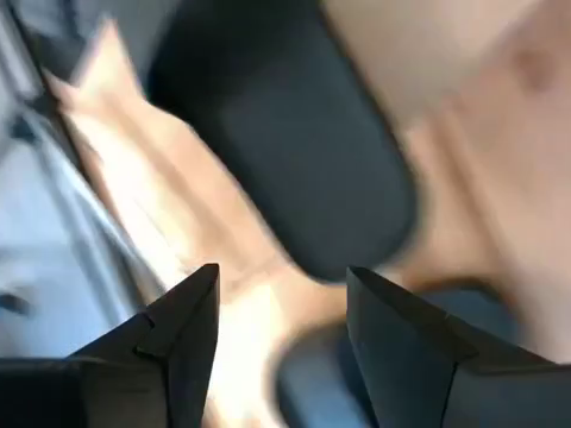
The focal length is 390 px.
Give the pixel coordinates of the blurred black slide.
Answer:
(311,155)

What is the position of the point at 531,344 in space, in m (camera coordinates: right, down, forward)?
(0.198, 0.105, 0.325)

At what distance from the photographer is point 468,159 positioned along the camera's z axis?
0.32 meters

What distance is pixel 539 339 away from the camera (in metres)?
0.32

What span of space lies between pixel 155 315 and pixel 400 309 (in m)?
0.05

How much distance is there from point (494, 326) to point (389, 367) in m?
0.30

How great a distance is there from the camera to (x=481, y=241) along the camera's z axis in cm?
32.6

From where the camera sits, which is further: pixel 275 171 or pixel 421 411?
pixel 275 171

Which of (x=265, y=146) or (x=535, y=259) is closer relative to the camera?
(x=265, y=146)

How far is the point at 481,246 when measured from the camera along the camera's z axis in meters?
0.33

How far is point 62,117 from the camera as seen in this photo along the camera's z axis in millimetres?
506

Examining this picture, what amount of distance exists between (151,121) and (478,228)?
0.36 metres

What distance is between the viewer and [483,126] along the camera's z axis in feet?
1.02

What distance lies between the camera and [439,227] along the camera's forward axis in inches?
13.28

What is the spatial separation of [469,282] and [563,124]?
5.40 inches

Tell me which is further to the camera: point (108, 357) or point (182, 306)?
point (182, 306)

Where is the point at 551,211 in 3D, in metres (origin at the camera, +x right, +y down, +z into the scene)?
(0.198, -0.002, 0.303)

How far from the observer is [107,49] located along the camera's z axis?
17.77 inches
